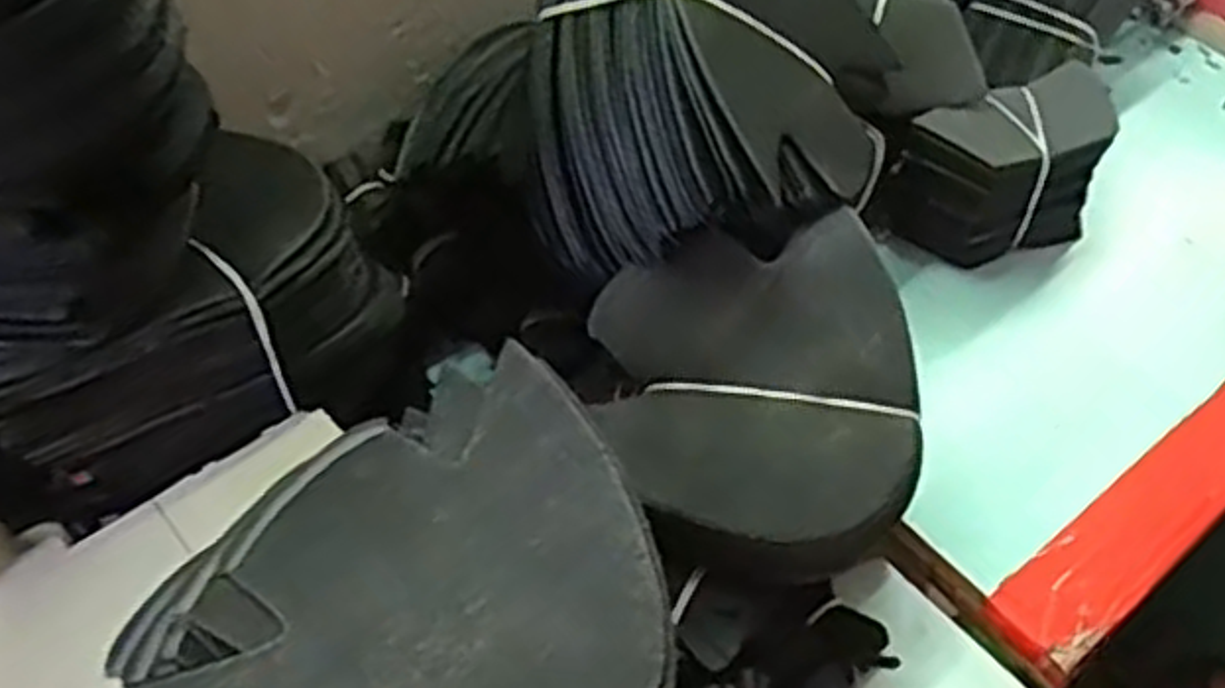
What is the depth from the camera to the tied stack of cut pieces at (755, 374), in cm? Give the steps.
Edge pixels: (817, 219), (817, 581)
Actual span parallel to the image plane ≈ 19.3 cm
Span in pixels = 581 − 219 = 362 px
Focal length ≈ 1160 px
Depth = focal length × actual span / span in pixels = 1160 × 19.3 / 362 = 61.8 cm
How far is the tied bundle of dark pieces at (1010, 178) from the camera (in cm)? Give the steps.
Edge pixels: (873, 218), (1117, 133)
Actual span parallel to the image plane ≈ 18.1 cm
Span in pixels = √((1117 − 873)² + (218 − 133)²) = 258 px
Depth = focal length × actual span / span in pixels = 1160 × 18.1 / 258 = 81.4 cm
